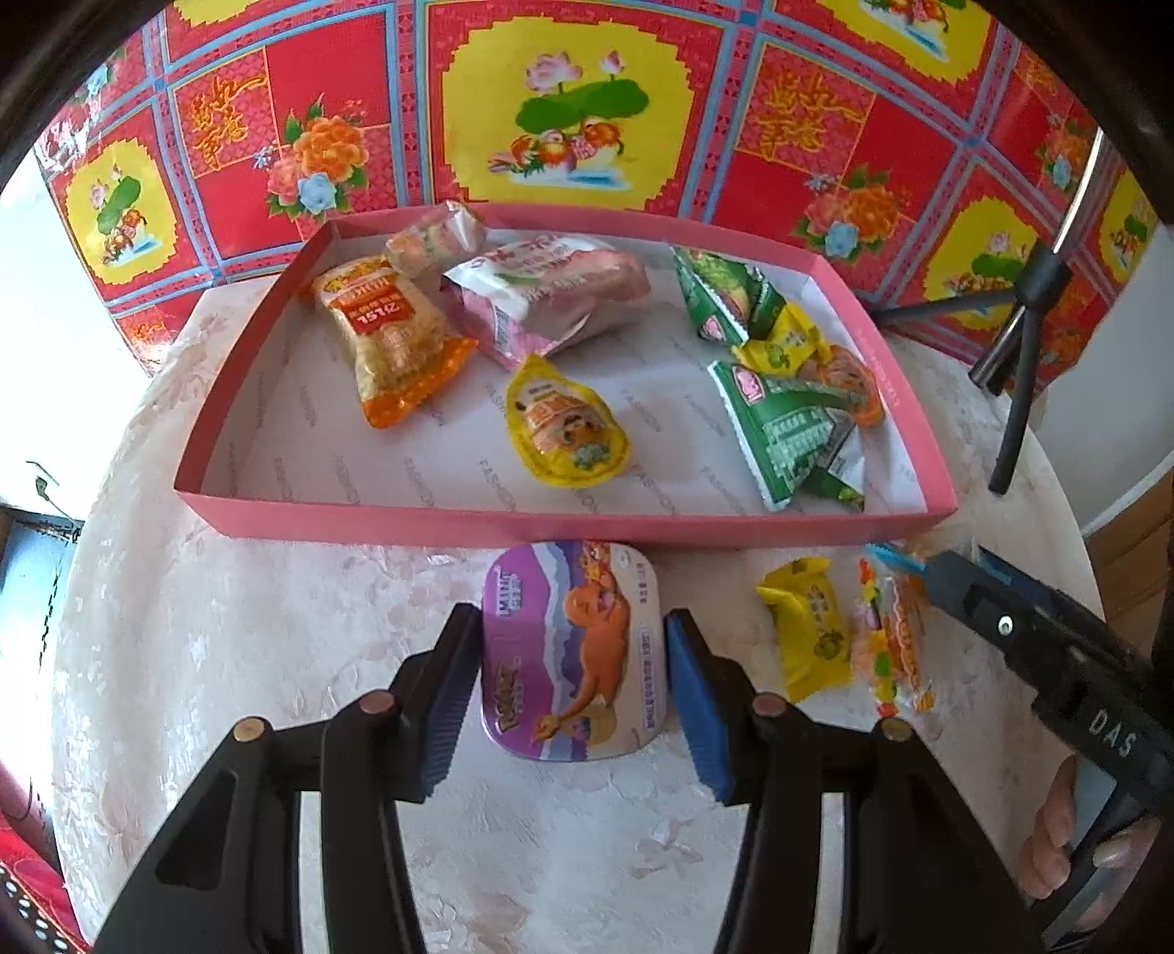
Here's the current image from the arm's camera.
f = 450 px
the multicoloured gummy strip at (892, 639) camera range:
10.2 centimeters
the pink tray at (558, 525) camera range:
11.7 centimeters
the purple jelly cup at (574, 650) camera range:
10.6 centimeters
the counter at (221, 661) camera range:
10.6 centimeters
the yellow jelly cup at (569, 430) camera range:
13.8 centimeters
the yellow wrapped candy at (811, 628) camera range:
11.4 centimeters
